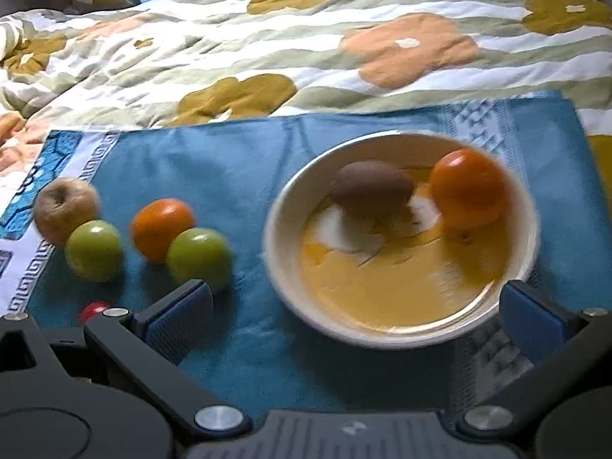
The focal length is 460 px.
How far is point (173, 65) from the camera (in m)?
1.063
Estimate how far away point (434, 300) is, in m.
0.316
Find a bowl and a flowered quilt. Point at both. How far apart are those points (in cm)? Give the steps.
Bowl: pixel (406, 149), depth ~ 40.6 cm
Flowered quilt: pixel (399, 32), depth ~ 97.8 cm
Offset in the image plane ~ 29.8 cm
Depth offset = 97.8 - 40.6 = 57.2 cm
Distance = sqrt(offset in the image plane**2 + depth offset**2) = sqrt(29.8**2 + 57.2**2) = 64.5 cm
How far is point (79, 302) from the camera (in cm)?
35.6
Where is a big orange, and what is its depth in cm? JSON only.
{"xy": [156, 227], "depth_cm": 35.7}
